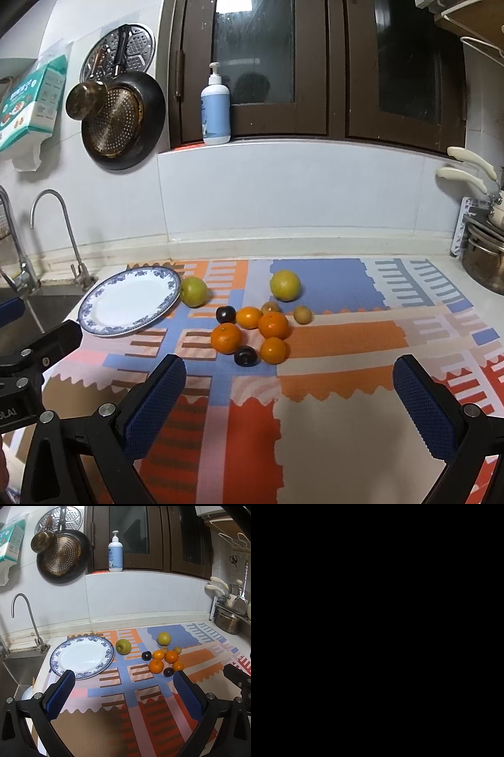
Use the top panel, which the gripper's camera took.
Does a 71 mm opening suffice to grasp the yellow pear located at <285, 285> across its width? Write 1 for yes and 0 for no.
1

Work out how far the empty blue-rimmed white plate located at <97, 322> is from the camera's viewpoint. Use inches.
approx. 13.2 in

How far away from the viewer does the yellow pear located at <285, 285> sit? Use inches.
approx. 15.3 in

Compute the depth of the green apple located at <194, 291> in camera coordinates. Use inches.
approx. 14.7 in

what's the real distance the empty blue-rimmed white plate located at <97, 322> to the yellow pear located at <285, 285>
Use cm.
approx. 33.2 cm

